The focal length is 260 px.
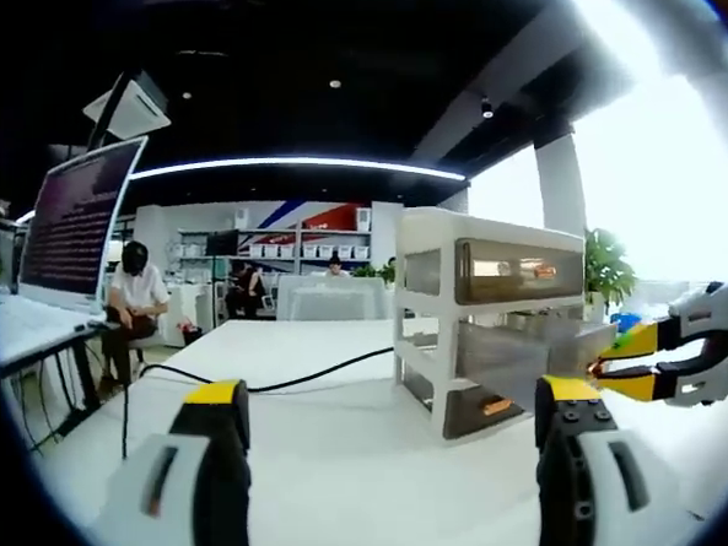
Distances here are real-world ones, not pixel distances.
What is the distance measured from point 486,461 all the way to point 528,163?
11.571 feet

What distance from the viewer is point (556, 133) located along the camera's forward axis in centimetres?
194.0

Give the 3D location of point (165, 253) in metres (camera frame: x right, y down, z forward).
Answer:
(-4.186, -0.416, 4.220)

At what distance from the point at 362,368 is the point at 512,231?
35.8 cm

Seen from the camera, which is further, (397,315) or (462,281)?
(397,315)

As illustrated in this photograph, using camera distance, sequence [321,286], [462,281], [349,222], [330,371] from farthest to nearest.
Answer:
[349,222]
[321,286]
[330,371]
[462,281]

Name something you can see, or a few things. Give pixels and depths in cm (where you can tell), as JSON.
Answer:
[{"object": "white desk", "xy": [333, 463], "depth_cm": 19.0}, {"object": "plant", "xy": [605, 274], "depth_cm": 57.6}, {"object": "monitor", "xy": [79, 223]}, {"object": "seated person", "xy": [135, 297]}, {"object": "black cable", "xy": [294, 382]}]

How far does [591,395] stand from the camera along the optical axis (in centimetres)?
6.5

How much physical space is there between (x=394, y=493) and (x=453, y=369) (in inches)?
4.96

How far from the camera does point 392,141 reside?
3.358 m

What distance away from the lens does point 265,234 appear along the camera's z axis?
16.300 ft

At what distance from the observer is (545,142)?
217.4 centimetres

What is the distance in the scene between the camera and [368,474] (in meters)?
0.176

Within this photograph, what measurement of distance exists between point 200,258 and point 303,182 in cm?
256.1

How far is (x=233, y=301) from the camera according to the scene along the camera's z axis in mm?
3648

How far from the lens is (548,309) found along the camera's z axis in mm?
238

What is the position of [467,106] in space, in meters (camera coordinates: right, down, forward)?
(1.084, -1.833, 2.226)
